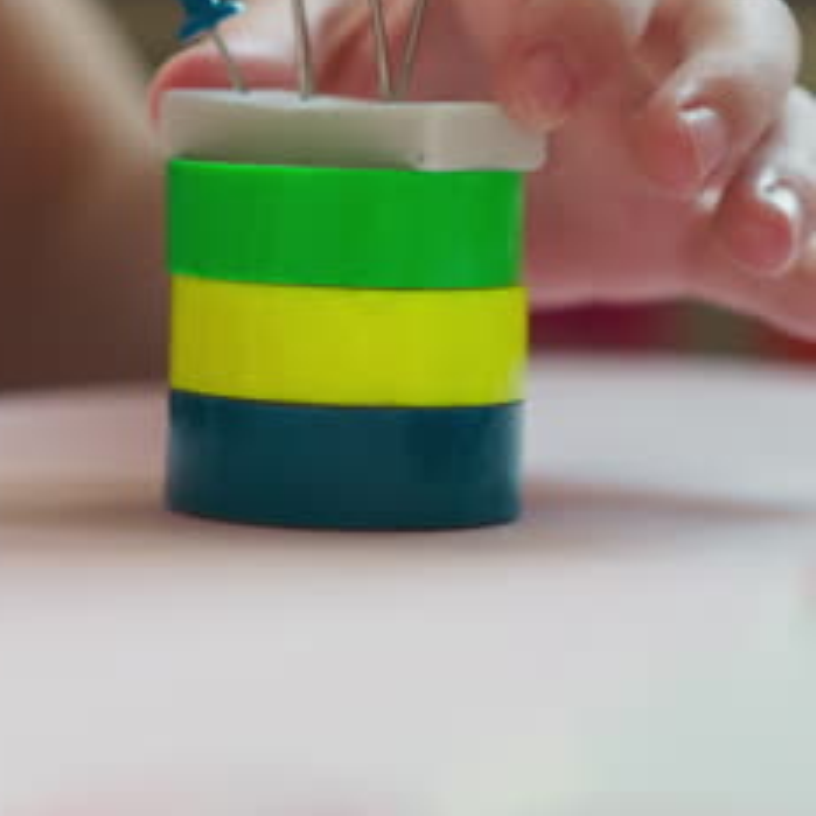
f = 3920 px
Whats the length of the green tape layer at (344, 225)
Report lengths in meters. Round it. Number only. 0.03
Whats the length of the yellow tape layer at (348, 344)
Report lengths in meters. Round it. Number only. 0.03
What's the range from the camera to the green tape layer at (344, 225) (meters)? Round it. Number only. 0.39
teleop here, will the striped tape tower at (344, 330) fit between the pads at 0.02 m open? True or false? false
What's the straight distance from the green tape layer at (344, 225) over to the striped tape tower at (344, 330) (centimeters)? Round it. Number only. 1
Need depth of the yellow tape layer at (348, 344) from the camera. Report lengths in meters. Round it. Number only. 0.39
